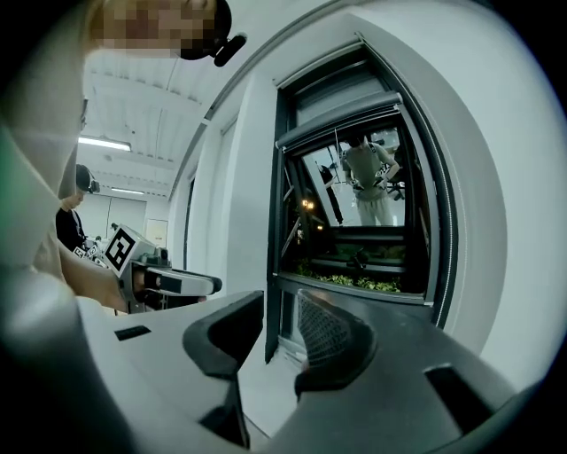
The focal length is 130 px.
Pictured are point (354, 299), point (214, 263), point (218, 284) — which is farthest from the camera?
point (214, 263)

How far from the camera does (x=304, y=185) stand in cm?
94.5

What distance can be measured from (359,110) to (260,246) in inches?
32.78

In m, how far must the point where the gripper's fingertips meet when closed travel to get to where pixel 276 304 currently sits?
0.786

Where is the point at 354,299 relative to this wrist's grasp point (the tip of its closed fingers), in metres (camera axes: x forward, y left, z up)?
(0.334, -0.291, -0.236)

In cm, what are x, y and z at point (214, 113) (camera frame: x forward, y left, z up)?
(128.6, 83.4, 140.2)

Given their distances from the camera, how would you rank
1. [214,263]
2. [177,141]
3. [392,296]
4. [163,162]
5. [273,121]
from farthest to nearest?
[163,162] > [177,141] > [214,263] > [273,121] > [392,296]

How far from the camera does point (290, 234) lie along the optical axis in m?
0.851

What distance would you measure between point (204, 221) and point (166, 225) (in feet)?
18.058

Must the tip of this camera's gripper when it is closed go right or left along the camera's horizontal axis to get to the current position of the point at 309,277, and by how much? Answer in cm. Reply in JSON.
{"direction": "right", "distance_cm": 14.8}

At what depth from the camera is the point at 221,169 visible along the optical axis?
1.247 m

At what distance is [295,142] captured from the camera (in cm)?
72.8

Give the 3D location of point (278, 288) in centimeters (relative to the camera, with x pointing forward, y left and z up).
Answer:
(77.3, 1.6, -39.2)

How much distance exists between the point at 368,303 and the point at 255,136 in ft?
3.170

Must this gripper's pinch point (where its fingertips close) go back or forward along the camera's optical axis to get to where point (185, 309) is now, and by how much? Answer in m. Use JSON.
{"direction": "back", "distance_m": 0.052}

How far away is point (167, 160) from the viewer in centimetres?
239.4

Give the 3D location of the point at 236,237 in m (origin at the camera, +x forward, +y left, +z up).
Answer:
(0.582, 0.199, -0.056)

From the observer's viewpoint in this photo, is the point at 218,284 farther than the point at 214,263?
No

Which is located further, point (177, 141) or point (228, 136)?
point (177, 141)

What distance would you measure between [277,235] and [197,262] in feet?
3.279

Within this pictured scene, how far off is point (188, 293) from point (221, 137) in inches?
72.75

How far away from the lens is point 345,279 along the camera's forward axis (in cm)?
78.9

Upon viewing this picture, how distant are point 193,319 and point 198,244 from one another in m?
1.431

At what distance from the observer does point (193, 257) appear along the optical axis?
1.185 metres

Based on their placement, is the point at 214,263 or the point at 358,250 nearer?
the point at 358,250

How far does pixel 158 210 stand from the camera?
4645 millimetres

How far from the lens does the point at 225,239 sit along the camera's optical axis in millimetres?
558
